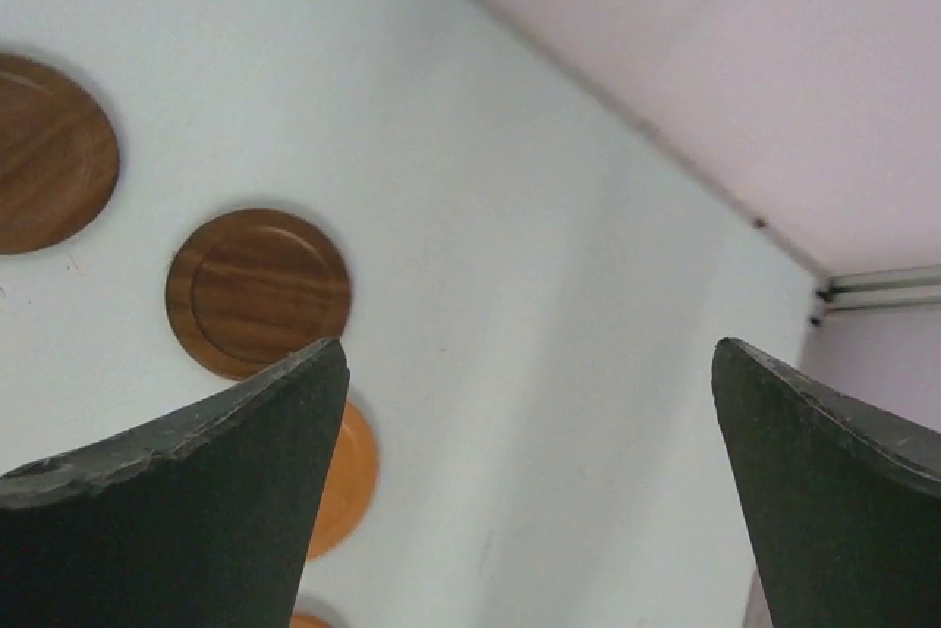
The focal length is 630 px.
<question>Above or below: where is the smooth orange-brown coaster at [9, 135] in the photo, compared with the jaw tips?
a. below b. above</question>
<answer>b</answer>
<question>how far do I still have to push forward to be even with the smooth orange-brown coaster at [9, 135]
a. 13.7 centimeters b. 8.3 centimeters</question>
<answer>a</answer>
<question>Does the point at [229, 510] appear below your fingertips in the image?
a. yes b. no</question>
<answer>a</answer>
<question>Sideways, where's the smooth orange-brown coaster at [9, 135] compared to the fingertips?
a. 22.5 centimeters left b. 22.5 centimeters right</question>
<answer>a</answer>
